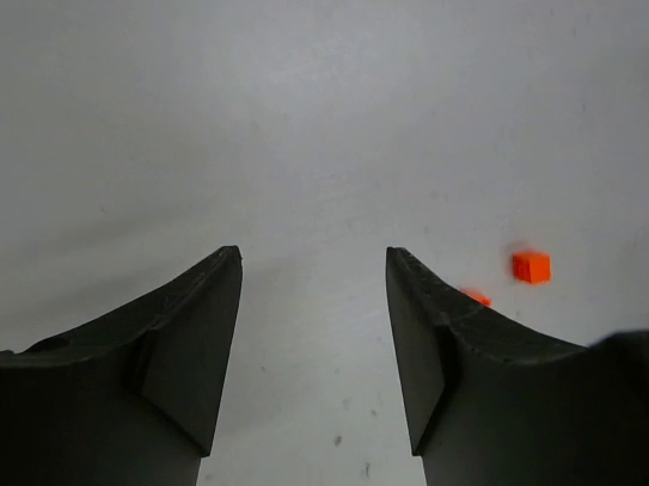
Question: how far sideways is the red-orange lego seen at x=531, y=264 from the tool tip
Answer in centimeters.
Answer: right: 12.1 centimeters

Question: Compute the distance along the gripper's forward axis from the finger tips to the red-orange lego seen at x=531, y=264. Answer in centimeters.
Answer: 5.8 centimeters

